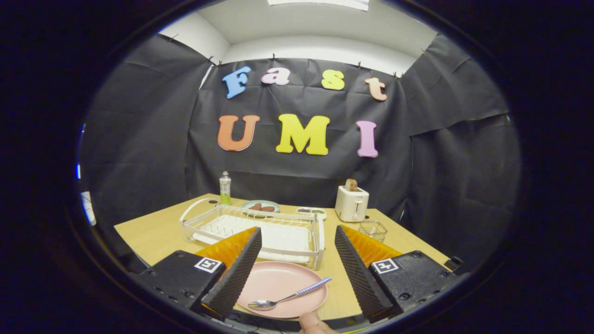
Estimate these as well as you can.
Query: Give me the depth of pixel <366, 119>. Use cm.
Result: 99.6 cm
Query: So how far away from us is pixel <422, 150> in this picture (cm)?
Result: 82.5 cm
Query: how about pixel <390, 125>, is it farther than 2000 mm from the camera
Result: no
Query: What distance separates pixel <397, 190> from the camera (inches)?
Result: 38.3 in
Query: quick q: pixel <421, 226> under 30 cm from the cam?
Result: no
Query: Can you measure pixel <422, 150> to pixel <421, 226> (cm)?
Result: 62.9 cm
